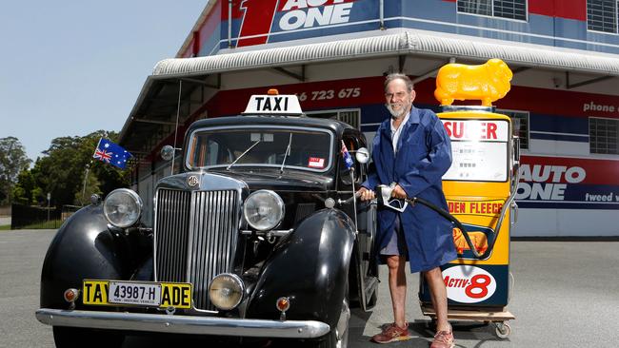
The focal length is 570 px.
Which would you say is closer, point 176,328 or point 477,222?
point 176,328

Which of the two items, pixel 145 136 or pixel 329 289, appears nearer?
pixel 329 289

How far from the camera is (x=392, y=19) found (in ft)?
46.1

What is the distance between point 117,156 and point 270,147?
15.7 ft

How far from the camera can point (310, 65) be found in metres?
15.2

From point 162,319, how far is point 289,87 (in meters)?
13.2

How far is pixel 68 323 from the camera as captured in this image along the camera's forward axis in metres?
3.19

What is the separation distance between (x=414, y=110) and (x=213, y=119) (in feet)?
5.87

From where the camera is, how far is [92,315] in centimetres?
317

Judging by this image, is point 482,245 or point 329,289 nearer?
point 329,289

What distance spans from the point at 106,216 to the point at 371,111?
37.2ft

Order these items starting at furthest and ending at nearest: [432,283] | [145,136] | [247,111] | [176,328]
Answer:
[145,136], [247,111], [432,283], [176,328]

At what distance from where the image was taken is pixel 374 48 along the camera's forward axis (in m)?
12.5

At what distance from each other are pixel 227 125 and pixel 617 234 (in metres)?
15.1

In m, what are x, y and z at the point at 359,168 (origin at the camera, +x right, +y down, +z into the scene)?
(0.49, -0.05, 5.55)

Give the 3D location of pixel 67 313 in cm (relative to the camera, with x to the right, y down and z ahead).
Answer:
(-138, 79, 323)

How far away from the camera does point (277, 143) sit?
4738 millimetres

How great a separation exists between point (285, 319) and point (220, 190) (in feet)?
3.06

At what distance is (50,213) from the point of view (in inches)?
1538

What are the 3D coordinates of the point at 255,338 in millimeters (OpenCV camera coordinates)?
(-302, 923, 3191)

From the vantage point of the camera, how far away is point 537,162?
51.0 ft

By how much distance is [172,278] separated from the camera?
3.50 metres

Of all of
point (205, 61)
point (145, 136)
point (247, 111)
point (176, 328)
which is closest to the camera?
point (176, 328)
